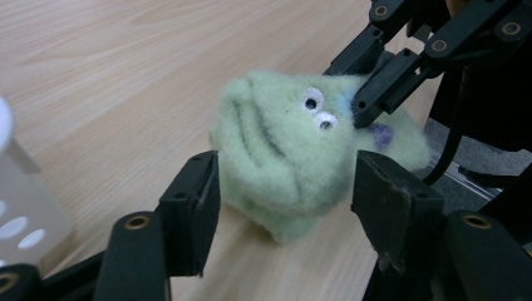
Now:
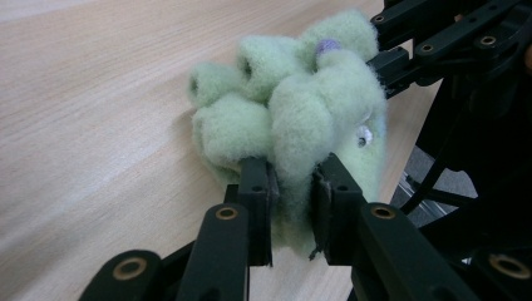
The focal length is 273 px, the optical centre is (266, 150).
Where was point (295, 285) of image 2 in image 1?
[319, 273]
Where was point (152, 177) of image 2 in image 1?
hidden
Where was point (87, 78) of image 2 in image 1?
[144, 146]
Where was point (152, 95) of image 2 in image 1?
[188, 148]
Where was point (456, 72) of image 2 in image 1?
moved
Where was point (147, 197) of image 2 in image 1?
hidden
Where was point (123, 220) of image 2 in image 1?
hidden
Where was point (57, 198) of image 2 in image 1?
hidden
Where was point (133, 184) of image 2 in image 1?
hidden
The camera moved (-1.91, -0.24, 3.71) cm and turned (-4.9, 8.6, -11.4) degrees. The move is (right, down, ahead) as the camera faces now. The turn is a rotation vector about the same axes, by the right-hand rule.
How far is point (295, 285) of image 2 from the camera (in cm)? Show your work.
In image 1: (319, 273)
Lens distortion: small
Without the rotation = (319, 273) rotated by (4.9, -8.6, 11.4) degrees = (255, 248)
Shift in x = 255 - 295 = -40 px
Pixels from centre = 255 - 266 = -11 px
Depth = (focal length * move right - pixels from centre * move ahead) / shift = (273 * (-1.91) - (-11) * 3.71) / (-40) = (-521.43 - (-40.81)) / (-40) = -480.62 / (-40) = 12.0 cm
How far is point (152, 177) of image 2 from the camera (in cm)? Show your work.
In image 1: hidden, so can't triangulate
Depth by eye: about 11.1 cm
